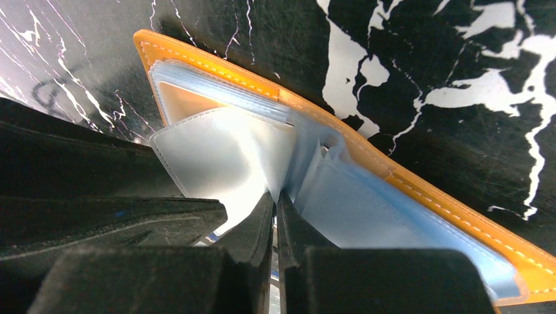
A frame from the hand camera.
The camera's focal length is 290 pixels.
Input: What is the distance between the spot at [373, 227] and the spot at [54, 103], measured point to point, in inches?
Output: 11.2 inches
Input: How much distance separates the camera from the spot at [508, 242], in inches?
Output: 3.4 inches
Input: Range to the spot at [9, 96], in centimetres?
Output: 31.4 centimetres
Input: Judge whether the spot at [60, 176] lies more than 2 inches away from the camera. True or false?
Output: True
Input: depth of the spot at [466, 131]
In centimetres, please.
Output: 7.2 centimetres
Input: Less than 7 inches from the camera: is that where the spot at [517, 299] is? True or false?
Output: True
